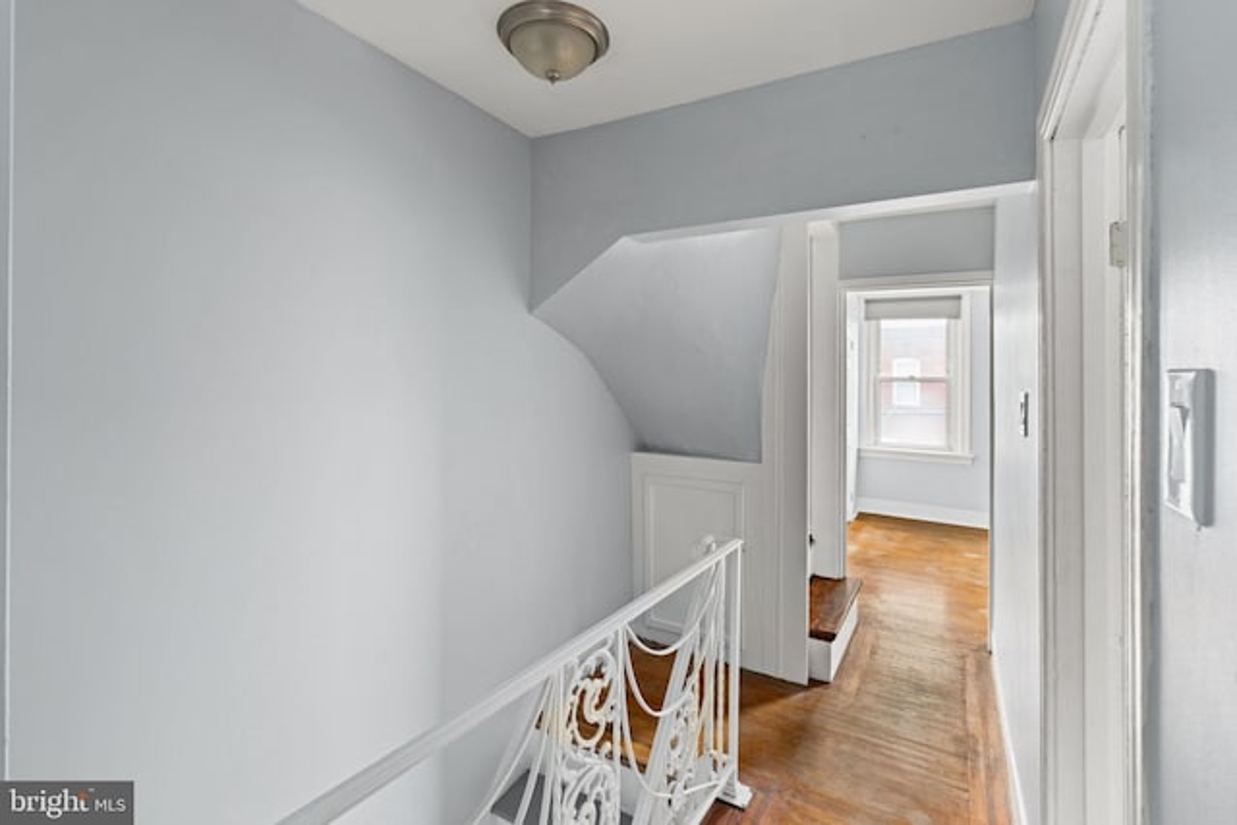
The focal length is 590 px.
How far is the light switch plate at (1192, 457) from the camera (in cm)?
45.1
